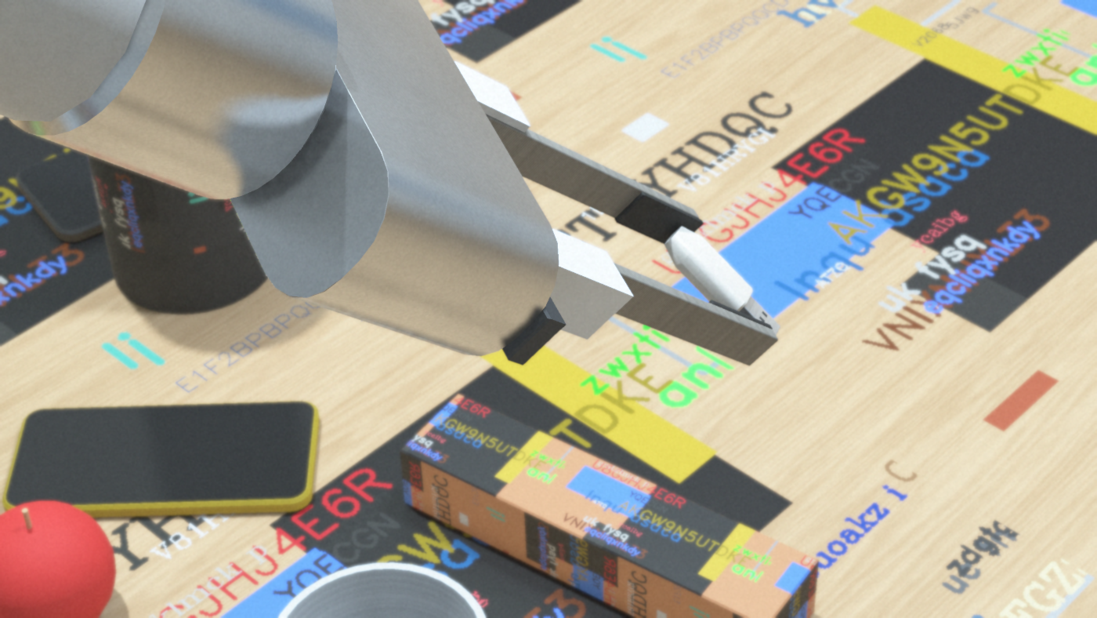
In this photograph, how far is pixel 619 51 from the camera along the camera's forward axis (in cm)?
122.9

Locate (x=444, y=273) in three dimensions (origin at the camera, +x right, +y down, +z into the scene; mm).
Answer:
(-20, -7, 386)

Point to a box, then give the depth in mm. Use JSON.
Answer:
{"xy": [598, 522], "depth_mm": 883}

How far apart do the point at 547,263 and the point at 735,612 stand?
464 mm

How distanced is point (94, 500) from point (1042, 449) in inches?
17.70

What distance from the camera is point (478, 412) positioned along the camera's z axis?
36.94 inches

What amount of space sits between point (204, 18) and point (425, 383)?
65.5 centimetres

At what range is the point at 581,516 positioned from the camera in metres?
0.886

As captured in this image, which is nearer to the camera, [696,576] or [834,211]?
[696,576]

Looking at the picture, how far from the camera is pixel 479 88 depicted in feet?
1.556

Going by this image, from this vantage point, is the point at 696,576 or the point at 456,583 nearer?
the point at 456,583

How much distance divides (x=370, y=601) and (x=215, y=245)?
0.294 m

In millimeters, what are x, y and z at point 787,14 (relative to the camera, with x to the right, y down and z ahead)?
(149, -184, 1256)

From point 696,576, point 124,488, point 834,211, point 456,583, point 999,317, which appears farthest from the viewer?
point 834,211

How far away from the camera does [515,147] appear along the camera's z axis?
484 mm

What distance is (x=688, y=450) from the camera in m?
0.966

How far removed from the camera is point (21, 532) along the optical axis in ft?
2.809

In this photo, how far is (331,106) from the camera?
0.385 m
